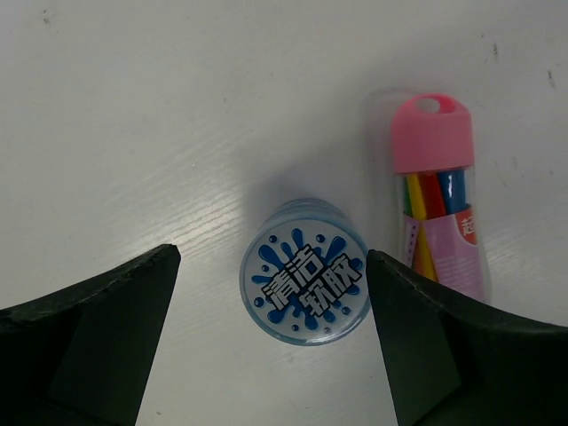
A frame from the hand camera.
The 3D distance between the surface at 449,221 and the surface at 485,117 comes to 3.1 inches.
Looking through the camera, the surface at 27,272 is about 9.7 inches away.
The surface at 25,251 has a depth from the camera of 9.6 inches.
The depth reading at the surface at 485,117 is 8.3 inches.
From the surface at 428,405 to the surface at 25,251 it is 10.7 inches.
